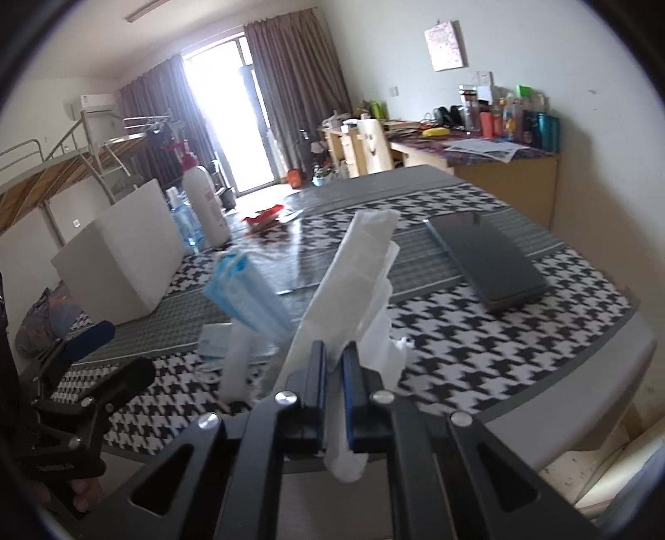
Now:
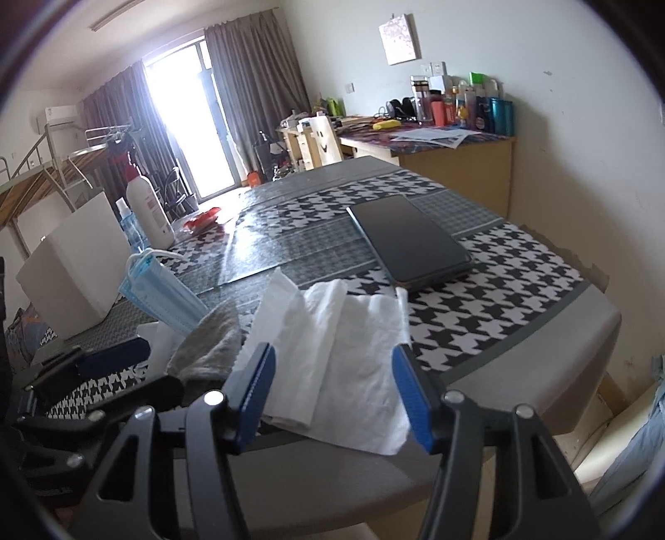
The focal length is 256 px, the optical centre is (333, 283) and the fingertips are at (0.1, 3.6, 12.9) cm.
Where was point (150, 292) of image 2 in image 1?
[243, 296]
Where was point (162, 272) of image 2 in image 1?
[256, 275]
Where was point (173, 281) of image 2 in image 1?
[264, 285]
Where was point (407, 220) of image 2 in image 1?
[488, 238]
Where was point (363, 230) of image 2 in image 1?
[448, 244]
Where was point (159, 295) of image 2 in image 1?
[251, 299]
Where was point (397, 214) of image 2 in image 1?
[479, 232]
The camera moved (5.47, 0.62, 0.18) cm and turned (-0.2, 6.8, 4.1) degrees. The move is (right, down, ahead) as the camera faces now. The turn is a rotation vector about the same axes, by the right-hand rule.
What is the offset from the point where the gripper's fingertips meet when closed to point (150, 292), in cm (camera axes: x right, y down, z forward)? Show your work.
Same point in image 1: (243, 296)
Lens distortion: too large to triangulate
Estimated depth ≈ 14.7 cm
Right of the camera ≈ -13.0 cm
Down from the camera ≈ 0.6 cm
From the fingertips = (right, down, depth) − fingertips = (-13.0, 0.6, 14.7) − (0.1, 3.6, 12.9) = (-13.1, -3.0, 1.8) cm
Between the fingers? no
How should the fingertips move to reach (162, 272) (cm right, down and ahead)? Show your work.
Same point in image 1: (256, 275)
Lens distortion: too large to triangulate
Estimated depth ≈ 15.7 cm
Right of the camera ≈ -12.6 cm
Down from the camera ≈ -0.8 cm
From the fingertips = (right, down, depth) − fingertips = (-12.6, -0.8, 15.7) − (0.1, 3.6, 12.9) = (-12.7, -4.4, 2.8) cm
Between the fingers? no
